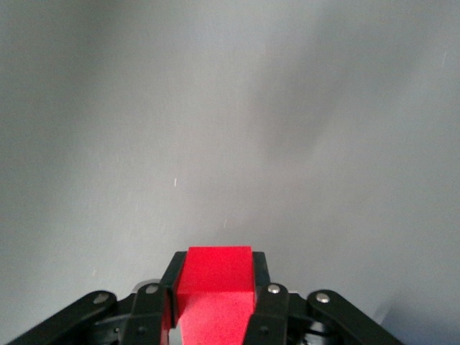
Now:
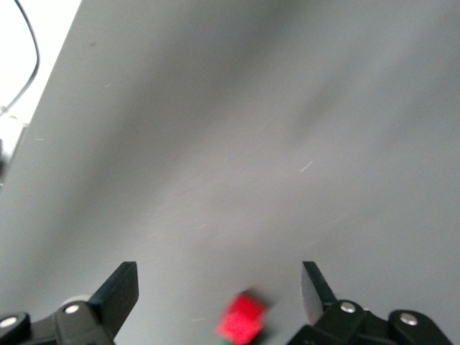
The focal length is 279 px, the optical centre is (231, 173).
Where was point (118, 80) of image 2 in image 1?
out of view
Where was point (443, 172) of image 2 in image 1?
[305, 139]
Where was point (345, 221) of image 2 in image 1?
[234, 215]
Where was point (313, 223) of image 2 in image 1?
[204, 228]
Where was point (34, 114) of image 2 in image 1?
out of view
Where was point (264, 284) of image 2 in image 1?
hidden
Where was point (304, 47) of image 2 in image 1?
[126, 54]
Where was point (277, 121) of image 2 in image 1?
[129, 137]
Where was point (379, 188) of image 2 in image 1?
[253, 173]
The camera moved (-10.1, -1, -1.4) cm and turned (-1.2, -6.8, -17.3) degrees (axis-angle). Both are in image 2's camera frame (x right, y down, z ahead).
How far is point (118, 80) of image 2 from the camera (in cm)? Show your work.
Same point in image 1: out of view, so can't triangulate
Estimated depth ~ 31.1 cm
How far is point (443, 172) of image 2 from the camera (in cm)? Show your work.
Same point in image 1: (305, 139)
Lens distortion: small
Without the rotation = (305, 139) rotated by (1.2, 6.8, 17.3) degrees = (350, 161)
Shift in x = 350 - 443 = -93 px
Pixels from centre = 350 - 231 = 119 px
Depth = (focal length * move right - pixels from centre * move ahead) / shift = (279 * (-10.1) - 119 * (-1.4)) / (-93) = (-2817.9 - (-166.6)) / (-93) = -2651.3 / (-93) = 28.5 cm
